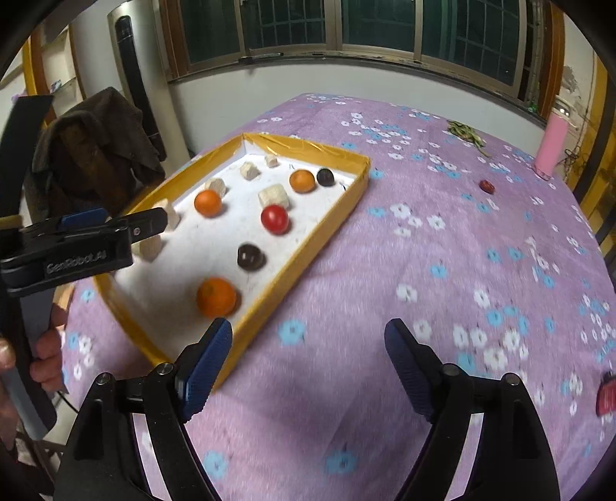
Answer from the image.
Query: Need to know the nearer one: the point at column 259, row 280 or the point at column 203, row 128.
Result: The point at column 259, row 280
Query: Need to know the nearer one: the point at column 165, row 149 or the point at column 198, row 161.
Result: The point at column 198, row 161
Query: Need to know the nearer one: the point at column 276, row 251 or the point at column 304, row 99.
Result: The point at column 276, row 251
